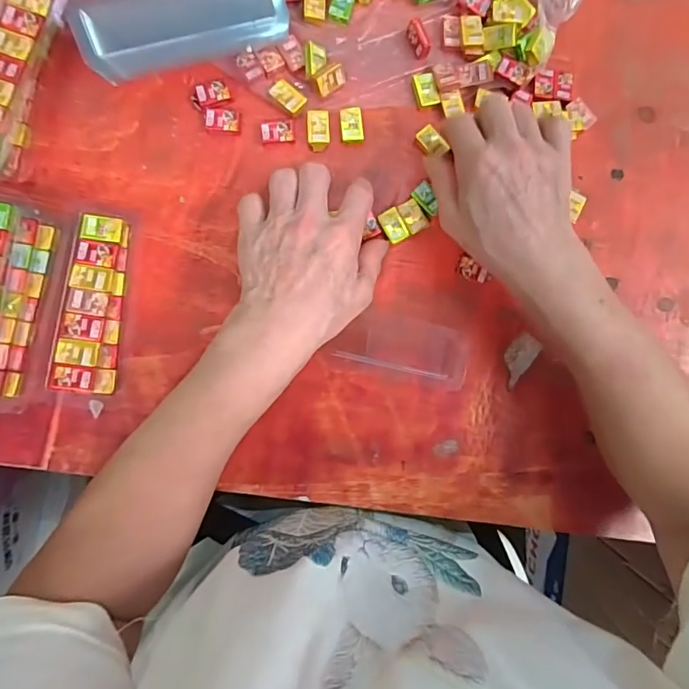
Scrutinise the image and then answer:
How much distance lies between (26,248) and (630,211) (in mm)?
462

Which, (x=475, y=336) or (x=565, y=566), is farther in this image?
(x=565, y=566)

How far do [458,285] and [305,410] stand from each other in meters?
0.15

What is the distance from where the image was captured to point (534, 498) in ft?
1.21

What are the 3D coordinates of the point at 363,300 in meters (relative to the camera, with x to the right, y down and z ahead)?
(0.014, -0.030, 0.313)

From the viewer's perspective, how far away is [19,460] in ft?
1.14

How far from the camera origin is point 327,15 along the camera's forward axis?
0.35 m

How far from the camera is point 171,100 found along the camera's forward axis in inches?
13.91

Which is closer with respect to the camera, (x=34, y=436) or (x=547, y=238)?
(x=547, y=238)

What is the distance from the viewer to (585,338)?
28.7cm

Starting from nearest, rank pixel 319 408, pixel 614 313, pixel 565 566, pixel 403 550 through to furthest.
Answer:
pixel 614 313 < pixel 403 550 < pixel 319 408 < pixel 565 566

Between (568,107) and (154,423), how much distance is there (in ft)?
1.28

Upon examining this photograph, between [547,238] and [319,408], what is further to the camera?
[319,408]

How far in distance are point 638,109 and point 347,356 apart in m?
0.33

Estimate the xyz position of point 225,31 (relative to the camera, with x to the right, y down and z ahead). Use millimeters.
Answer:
(-87, -230, 334)

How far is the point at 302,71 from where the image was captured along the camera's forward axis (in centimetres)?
35.3

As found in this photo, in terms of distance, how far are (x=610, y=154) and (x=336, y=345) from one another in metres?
0.28

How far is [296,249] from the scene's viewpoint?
0.962 ft

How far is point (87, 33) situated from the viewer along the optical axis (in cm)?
31.1

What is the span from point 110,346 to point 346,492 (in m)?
0.20

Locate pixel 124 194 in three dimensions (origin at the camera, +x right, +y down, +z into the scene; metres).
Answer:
(-0.161, -0.113, 0.353)

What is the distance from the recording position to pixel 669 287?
374mm

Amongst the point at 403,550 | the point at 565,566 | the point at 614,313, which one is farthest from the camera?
the point at 565,566
